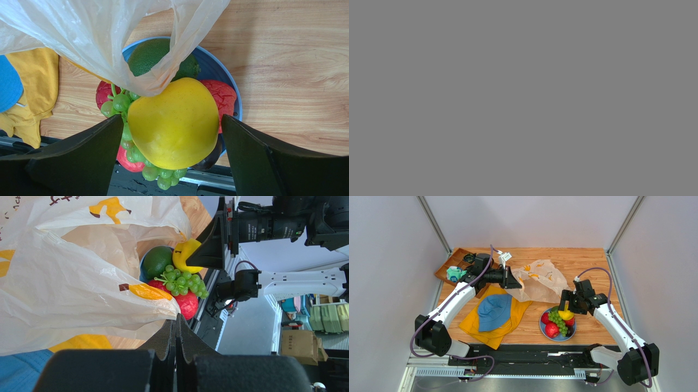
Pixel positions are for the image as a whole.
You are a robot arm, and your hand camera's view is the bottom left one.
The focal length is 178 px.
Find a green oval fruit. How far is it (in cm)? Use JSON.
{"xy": [156, 261], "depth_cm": 38.8}
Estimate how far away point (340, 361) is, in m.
3.51
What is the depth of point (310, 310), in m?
3.41
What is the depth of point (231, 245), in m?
0.33
